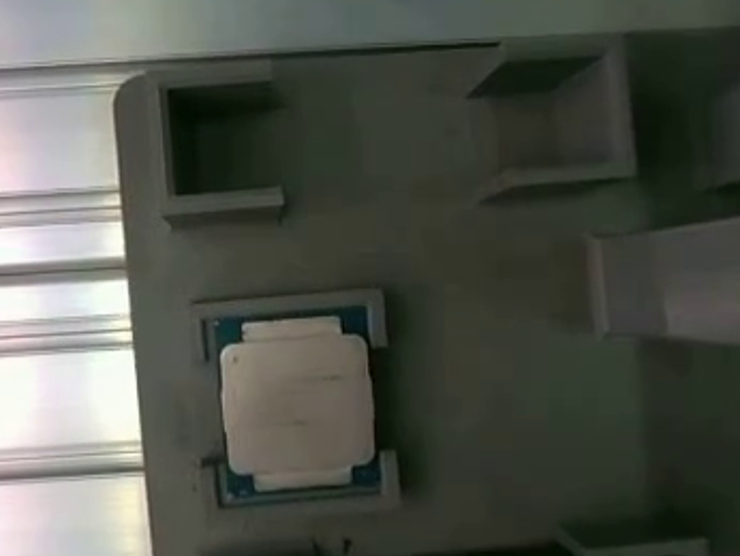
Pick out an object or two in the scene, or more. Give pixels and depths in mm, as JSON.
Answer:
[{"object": "cpu", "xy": [294, 405], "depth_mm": 242}]

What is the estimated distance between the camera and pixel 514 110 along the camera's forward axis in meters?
0.27

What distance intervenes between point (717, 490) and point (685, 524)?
0.048 feet

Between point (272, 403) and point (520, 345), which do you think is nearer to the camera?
point (272, 403)

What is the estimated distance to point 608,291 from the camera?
0.866 ft

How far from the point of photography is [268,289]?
0.26 meters

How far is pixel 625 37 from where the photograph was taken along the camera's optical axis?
274 mm

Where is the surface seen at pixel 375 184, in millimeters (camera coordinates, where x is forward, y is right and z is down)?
(261, 1, -28)

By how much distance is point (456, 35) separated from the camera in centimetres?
27.1

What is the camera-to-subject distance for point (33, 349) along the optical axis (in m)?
0.25

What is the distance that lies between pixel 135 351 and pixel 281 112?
0.279 ft

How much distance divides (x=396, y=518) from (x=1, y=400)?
5.02 inches

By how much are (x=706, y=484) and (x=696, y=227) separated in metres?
0.10

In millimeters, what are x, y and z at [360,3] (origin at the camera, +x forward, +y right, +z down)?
(267, -4, -86)

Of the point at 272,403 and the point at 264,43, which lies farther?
the point at 264,43

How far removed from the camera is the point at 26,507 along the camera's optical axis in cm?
25.2

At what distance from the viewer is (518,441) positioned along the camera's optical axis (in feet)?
0.88
